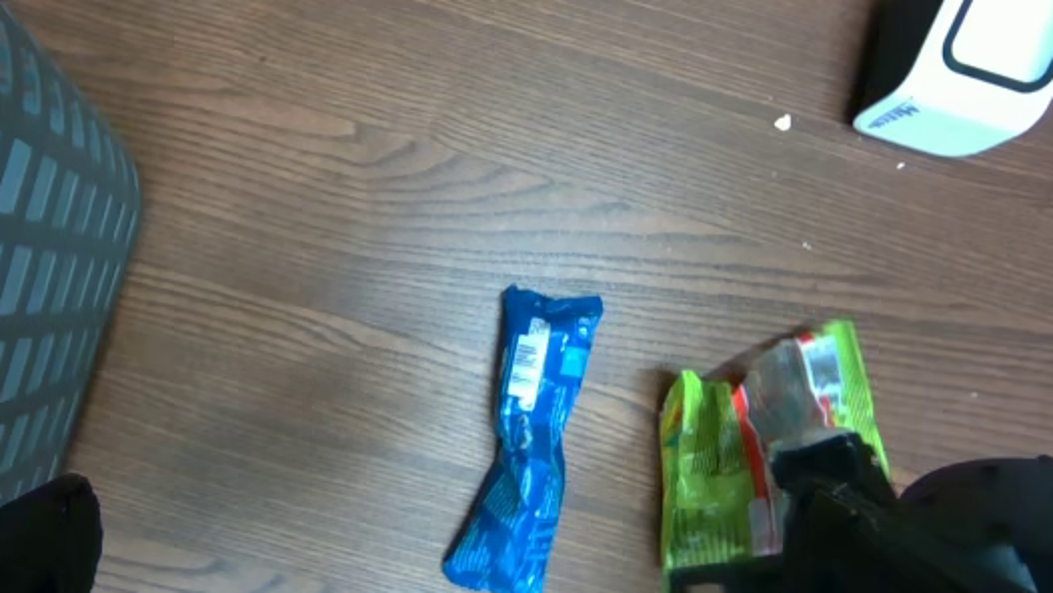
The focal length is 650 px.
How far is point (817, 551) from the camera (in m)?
0.080
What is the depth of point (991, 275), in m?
0.447
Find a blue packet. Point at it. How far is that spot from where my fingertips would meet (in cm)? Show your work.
Where the fingertips would meet: at (427, 515), depth ≈ 9.5 cm
Blue packet: at (499, 553), depth ≈ 38.2 cm
Forward = object depth − fingertip depth = 38.2 − 9.5 = 28.7 cm
Right of the fingertips ≈ 4.0 cm
Down from the fingertips ≈ 12.5 cm
Straight-line distance = √(forward² + right² + down²) = √(28.7² + 4.0² + 12.5²) = 31.6 cm
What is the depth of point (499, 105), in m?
0.425
